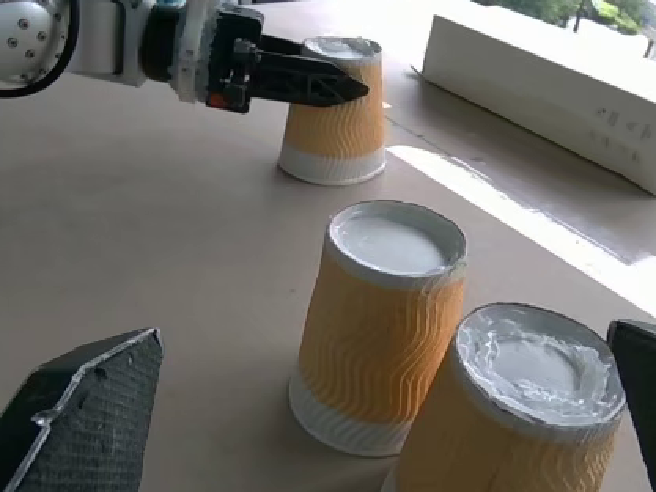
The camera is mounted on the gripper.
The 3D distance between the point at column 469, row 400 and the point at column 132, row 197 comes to 0.288 m.
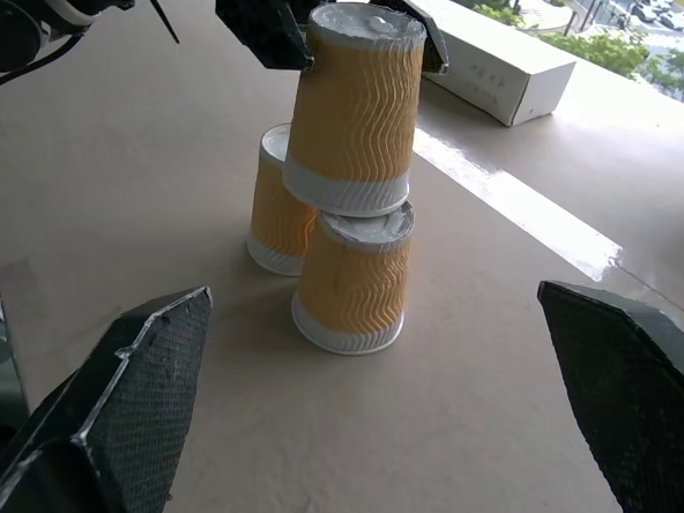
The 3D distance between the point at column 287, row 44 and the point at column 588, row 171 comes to 0.363 m.
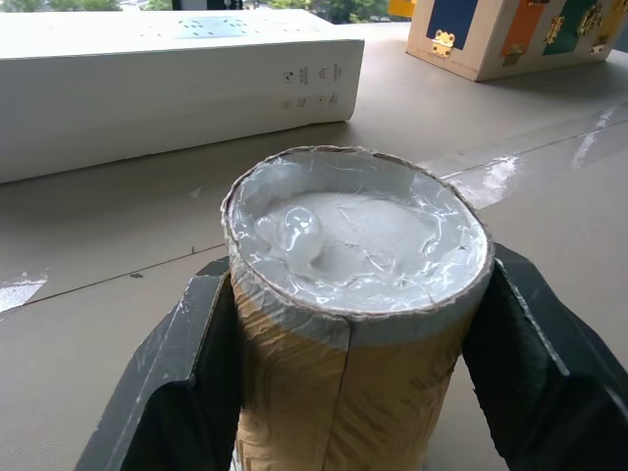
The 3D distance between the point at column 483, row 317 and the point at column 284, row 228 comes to 0.045 m.
